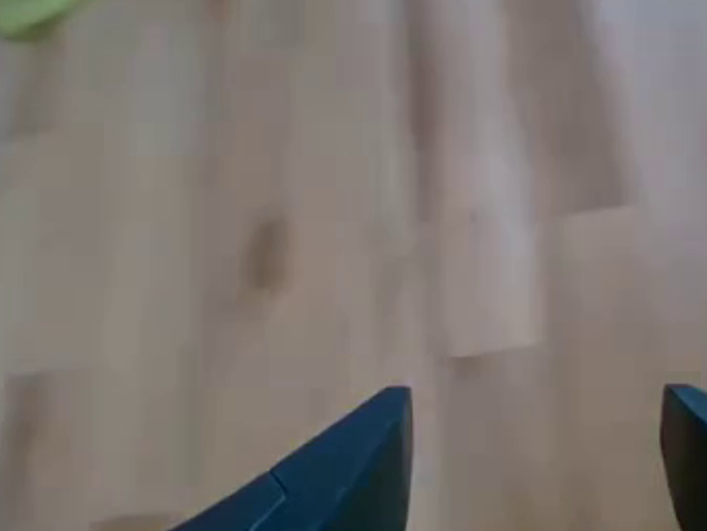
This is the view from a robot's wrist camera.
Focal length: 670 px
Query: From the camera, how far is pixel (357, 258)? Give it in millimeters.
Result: 276 millimeters
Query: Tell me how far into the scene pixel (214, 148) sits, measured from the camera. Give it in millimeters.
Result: 326 millimeters
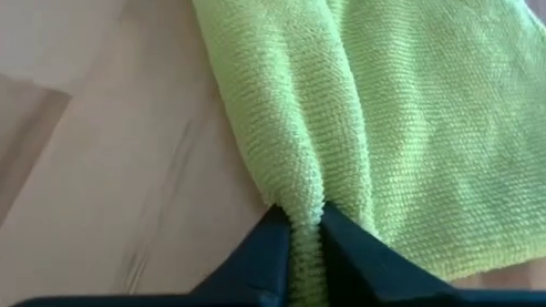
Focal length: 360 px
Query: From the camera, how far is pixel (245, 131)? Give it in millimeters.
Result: 104 millimeters
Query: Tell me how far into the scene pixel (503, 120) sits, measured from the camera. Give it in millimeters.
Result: 127 millimeters
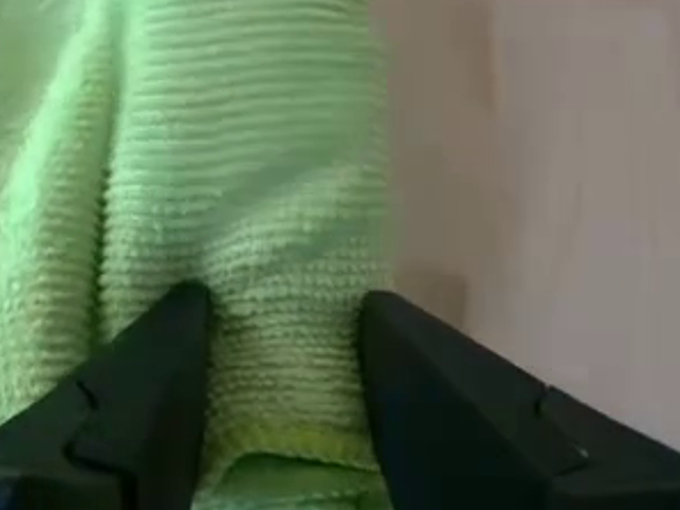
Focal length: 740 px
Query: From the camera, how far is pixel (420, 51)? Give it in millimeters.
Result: 137 millimeters
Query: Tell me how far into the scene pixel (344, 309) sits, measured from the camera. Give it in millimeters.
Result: 107 millimeters
